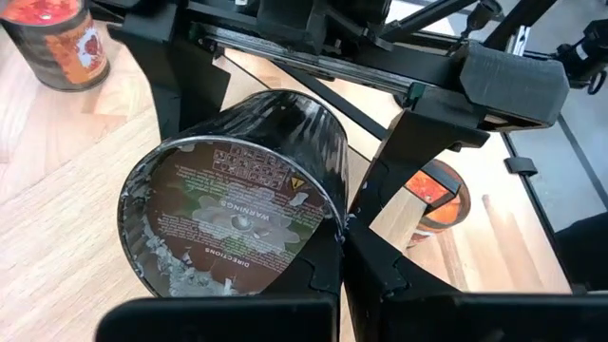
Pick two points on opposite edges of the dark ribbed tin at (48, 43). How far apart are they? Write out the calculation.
Real size ≈ 7.6 cm
Opposite edges: (26, 59), (90, 17)
Size in the image = √((90 − 26)² + (59 − 17)²) = 77 px
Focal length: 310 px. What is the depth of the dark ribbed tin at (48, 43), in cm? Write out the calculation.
Depth = focal length × real size ÷ size in the image = 310 × 7.6 ÷ 77 = 30.6 cm
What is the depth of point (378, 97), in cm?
47.9
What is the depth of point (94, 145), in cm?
18.3
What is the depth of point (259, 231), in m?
0.13
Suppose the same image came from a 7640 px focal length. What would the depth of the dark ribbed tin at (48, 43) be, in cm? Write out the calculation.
Depth = focal length × real size ÷ size in the image = 7640 × 7.6 ÷ 77 = 754.1 cm
